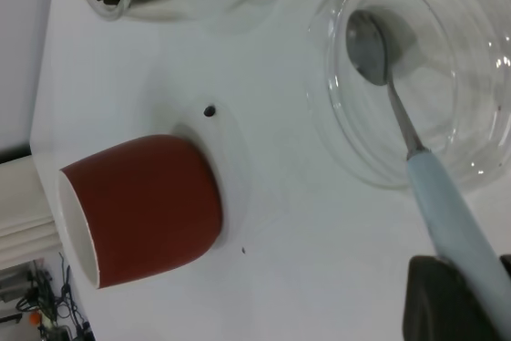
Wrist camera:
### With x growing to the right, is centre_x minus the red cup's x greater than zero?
yes

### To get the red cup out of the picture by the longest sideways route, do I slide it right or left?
right

